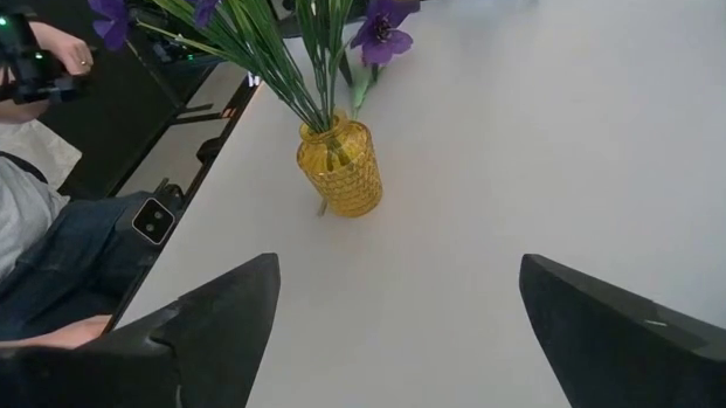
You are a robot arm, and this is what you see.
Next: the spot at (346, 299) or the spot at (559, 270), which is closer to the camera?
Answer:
spot at (559, 270)
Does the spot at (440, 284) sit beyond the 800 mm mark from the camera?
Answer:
no
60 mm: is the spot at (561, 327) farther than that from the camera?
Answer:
yes
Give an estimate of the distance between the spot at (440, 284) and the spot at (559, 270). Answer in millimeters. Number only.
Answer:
229
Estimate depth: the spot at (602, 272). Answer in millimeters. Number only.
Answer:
280
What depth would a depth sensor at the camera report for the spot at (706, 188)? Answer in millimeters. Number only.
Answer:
300
